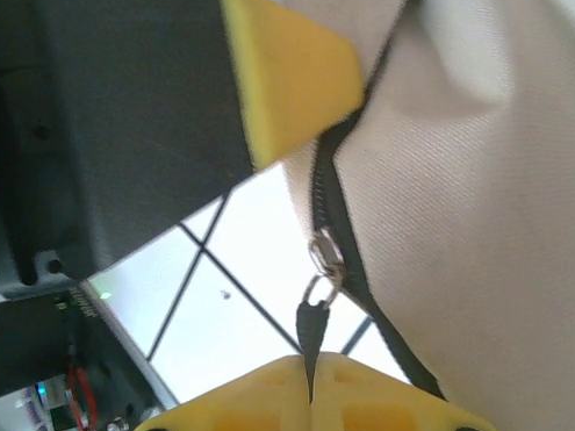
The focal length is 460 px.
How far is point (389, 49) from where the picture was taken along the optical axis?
0.555ft

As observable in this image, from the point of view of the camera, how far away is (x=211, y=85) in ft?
0.27

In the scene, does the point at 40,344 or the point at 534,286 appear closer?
the point at 534,286

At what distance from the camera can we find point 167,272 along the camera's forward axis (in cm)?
28.4

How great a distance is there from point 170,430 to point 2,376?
0.29 m

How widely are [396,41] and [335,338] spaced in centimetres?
13.2

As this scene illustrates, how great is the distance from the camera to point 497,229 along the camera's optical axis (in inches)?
6.02

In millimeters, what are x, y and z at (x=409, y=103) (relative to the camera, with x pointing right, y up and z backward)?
(43, 40, -161)

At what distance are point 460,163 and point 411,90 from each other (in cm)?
3.3

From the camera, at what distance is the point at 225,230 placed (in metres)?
0.25

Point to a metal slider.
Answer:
(326, 256)

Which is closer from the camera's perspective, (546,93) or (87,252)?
(87,252)

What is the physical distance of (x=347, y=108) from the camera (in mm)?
110

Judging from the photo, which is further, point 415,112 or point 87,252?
point 415,112

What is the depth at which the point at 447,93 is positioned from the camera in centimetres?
15.8

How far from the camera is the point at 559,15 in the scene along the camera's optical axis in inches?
5.59

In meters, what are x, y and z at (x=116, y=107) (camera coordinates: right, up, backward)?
(-0.030, 0.019, -0.080)

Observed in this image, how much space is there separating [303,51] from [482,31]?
0.290 feet
